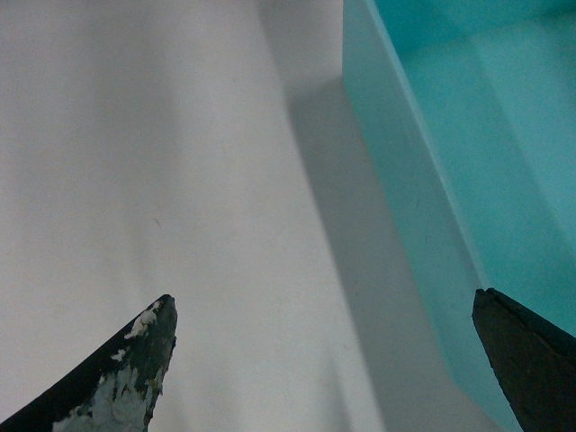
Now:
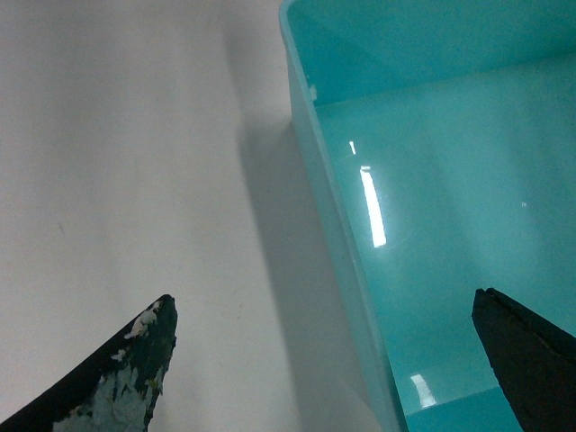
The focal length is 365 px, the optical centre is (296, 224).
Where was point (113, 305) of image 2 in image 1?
[227, 297]
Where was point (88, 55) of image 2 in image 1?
[159, 50]
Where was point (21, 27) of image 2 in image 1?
[91, 33]
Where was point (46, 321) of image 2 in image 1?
hidden
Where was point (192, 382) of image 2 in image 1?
[319, 369]
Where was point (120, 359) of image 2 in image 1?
on the gripper
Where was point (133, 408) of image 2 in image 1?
on the gripper
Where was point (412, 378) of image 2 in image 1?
hidden
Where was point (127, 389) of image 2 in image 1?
on the gripper
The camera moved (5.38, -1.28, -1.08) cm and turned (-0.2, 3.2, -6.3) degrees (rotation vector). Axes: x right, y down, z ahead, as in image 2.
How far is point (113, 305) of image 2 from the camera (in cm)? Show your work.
Match in image 1: (227, 297)
Lens distortion: small
Without the rotation = (227, 297) rotated by (0.2, -3.2, 6.3) degrees = (198, 287)
Disparity in x = 198 - 113 = 85 px
Pixels from centre = 198 - 296 = -98 px
Depth = (focal length × move right - pixels from centre × move ahead) / disparity = (365 × 5.38 - (-98) × (-1.08)) / 85 = (1963.7 - 105.84) / 85 = 1857.86 / 85 = 21.9 cm
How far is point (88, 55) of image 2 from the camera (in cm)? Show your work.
Match in image 1: (159, 50)
Lens distortion: small
Without the rotation = (159, 50) rotated by (0.2, -3.2, 6.3) degrees = (156, 29)
Disparity in x = 156 - 88 = 68 px
Pixels from centre = 156 - 296 = -140 px
Depth = (focal length × move right - pixels from centre × move ahead) / disparity = (365 × 5.38 - (-140) × (-1.08)) / 68 = (1963.7 - 151.2) / 68 = 1812.5 / 68 = 26.7 cm
